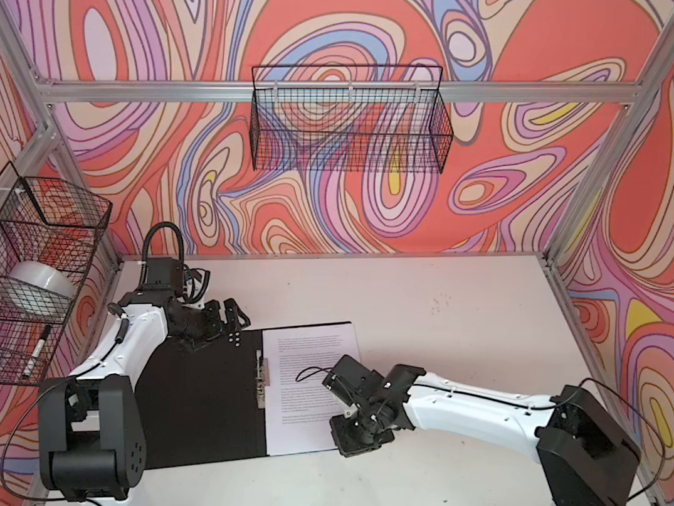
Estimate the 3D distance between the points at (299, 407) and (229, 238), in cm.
51.7
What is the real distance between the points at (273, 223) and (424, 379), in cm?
70.7
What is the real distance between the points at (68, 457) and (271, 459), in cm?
46.0
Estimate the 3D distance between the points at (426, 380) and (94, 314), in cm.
90.8
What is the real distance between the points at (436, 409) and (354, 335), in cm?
50.5
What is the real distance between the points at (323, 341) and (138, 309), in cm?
49.6
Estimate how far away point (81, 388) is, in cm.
50.7
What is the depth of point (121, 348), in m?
0.560
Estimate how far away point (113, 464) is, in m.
0.485
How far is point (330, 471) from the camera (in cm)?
87.8
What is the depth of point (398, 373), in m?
0.650
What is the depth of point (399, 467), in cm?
88.0
